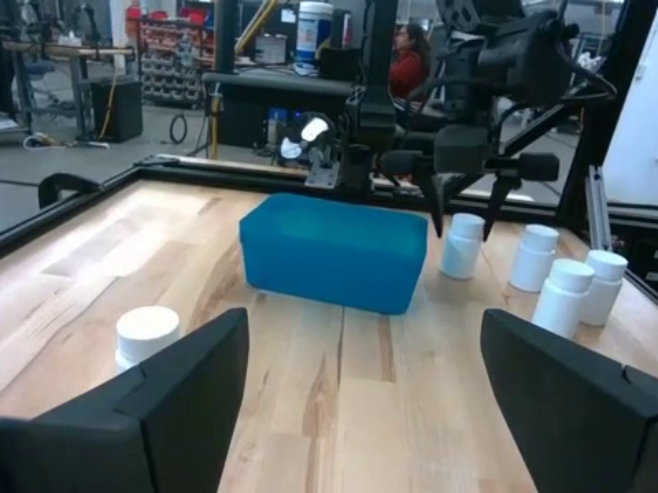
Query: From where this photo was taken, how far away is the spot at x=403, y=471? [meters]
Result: 0.296
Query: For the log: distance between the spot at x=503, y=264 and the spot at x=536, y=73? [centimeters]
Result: 27.9
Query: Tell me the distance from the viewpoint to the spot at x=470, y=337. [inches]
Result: 17.4
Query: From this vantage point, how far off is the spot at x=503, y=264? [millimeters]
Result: 600
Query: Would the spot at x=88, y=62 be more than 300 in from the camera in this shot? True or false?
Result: False.
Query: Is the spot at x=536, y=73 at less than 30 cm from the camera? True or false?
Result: False.
